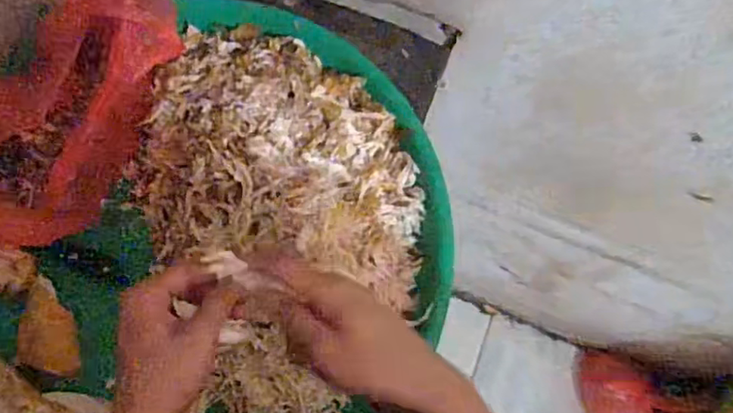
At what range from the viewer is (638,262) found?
1.17 m

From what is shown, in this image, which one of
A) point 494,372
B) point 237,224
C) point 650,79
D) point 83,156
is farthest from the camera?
point 494,372

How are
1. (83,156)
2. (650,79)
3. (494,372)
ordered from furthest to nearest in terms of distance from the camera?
1. (494,372)
2. (650,79)
3. (83,156)

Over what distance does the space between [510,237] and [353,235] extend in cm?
82.5

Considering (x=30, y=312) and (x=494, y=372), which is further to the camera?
(x=494, y=372)

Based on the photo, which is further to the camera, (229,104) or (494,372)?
(494,372)

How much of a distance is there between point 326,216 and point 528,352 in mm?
1292

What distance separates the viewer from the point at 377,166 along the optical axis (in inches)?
25.43

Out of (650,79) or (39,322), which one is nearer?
(39,322)

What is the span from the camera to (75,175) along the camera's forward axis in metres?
0.65

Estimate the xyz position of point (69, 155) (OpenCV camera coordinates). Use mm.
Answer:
(-341, -59, 647)

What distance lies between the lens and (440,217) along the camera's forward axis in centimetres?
66.7

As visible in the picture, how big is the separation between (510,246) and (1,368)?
3.494ft

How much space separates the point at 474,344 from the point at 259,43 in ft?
4.15

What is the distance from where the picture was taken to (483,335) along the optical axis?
1.73m

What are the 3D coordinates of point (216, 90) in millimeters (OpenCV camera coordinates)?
(-171, -132, 657)

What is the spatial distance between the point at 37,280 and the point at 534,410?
147.1 centimetres

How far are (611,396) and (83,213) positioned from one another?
138.5cm

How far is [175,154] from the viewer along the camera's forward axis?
65.5 cm

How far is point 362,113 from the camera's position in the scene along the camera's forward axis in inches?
26.95

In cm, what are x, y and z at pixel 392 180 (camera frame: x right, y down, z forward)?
(2.8, -2.9, 67.0)

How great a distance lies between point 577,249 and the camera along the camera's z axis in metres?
1.28

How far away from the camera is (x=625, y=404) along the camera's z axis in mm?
1547
